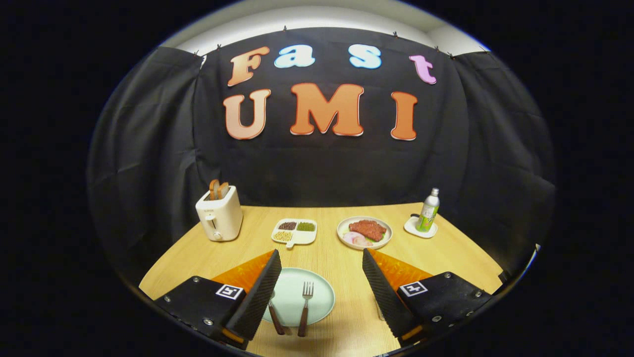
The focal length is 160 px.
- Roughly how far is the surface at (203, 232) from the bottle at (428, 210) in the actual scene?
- 85.8 centimetres
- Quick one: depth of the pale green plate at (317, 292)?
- 29.2 centimetres
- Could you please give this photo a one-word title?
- Mealtime
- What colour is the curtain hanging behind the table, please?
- Black
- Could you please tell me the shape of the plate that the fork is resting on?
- Round
